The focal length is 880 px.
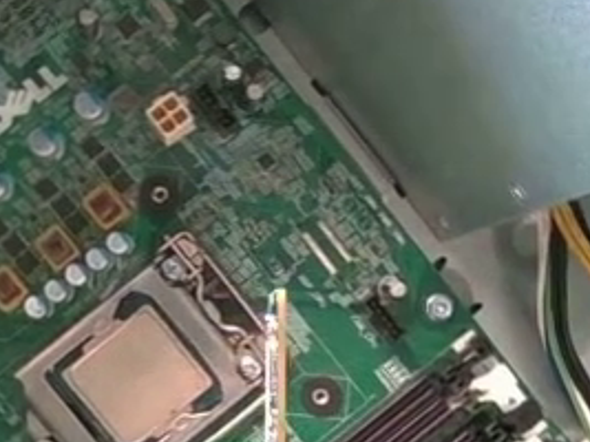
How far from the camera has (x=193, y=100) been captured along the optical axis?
0.26 meters

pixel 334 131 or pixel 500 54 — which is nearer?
pixel 500 54

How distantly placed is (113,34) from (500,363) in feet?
0.48

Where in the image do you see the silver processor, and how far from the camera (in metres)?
(140, 374), 0.245 metres

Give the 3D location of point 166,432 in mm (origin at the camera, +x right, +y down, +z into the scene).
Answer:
(-37, 60, 244)

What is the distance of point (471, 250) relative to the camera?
0.905ft

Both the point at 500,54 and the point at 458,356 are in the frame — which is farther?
the point at 458,356

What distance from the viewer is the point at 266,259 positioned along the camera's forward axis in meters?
0.26

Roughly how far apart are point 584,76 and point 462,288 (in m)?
0.13

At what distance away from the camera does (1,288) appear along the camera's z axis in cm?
24.4

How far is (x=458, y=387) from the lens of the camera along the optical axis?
0.805 feet

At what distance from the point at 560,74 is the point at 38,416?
16.8 centimetres

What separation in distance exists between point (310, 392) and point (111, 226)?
0.07 metres

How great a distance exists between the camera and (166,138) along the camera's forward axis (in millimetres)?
250

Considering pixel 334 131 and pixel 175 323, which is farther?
pixel 334 131

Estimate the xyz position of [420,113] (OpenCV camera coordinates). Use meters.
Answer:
(0.030, -0.025, 0.218)

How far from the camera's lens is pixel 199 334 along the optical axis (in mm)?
250

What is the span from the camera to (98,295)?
24.9 centimetres
